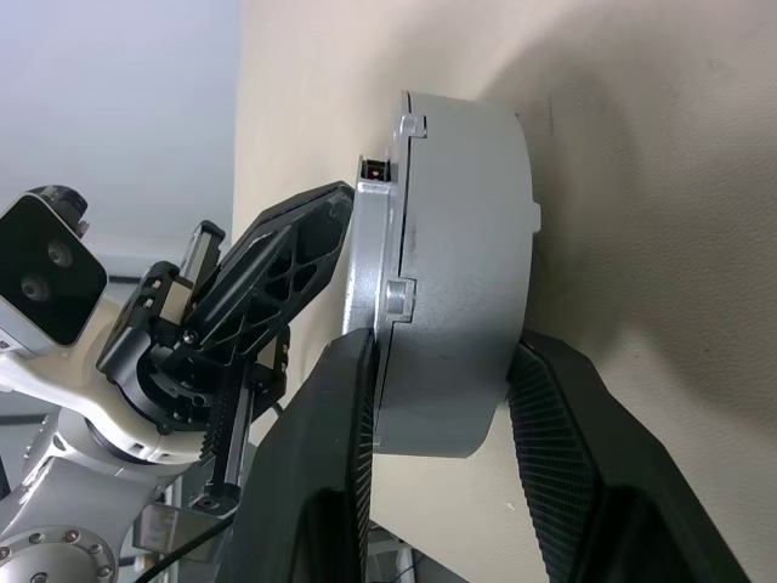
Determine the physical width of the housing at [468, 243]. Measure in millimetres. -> approx. 32 millimetres
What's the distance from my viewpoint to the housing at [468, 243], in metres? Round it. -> approx. 0.08 metres
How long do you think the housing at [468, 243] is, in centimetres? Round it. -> approx. 7 centimetres
